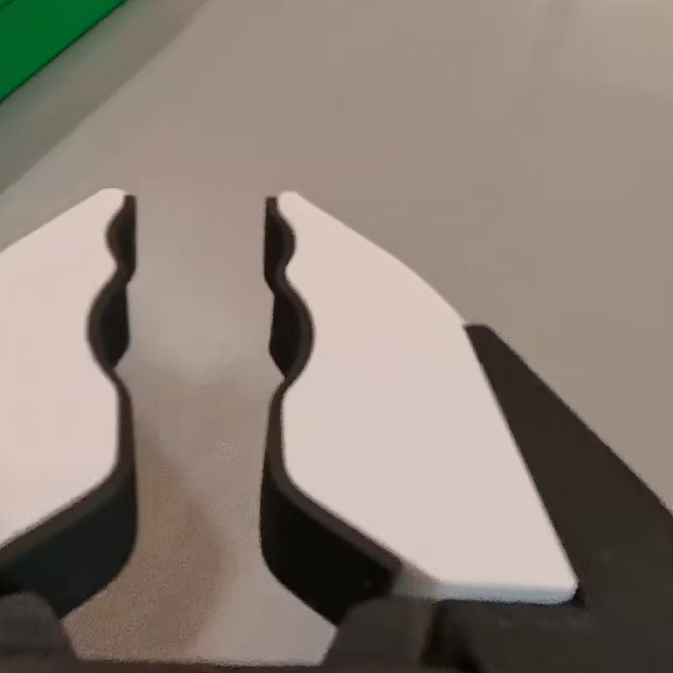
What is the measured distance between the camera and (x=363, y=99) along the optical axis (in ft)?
1.07

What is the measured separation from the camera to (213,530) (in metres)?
0.22

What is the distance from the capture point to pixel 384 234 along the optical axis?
0.27 metres

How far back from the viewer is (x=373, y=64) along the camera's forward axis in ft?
1.12

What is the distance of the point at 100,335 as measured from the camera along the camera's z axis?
9.2 cm
